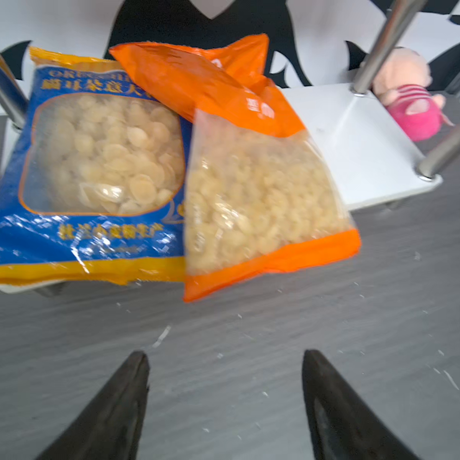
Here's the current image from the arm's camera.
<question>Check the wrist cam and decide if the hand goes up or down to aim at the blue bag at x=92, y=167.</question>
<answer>up</answer>
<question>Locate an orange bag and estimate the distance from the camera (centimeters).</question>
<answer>x=260, y=187, 21 cm</answer>
